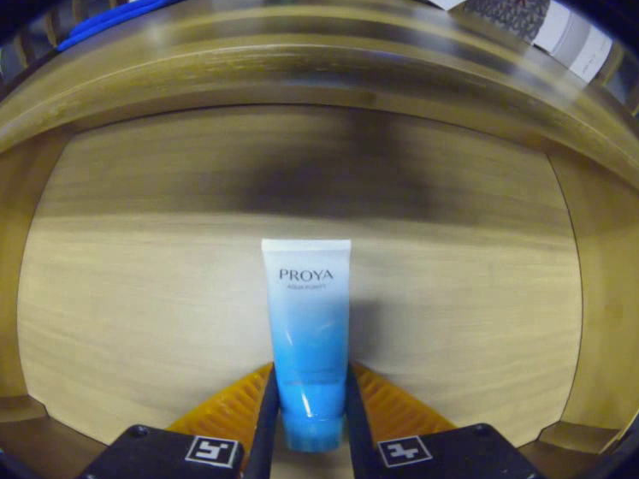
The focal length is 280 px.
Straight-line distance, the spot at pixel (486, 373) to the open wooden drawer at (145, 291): 20.5 cm.
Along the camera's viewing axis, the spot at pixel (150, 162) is 15.3 cm out.
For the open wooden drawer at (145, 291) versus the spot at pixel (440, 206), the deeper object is the spot at pixel (440, 206).
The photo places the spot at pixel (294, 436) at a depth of 9.4 cm.
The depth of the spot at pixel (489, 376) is 12.1 cm.
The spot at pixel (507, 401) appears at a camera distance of 11.5 cm.
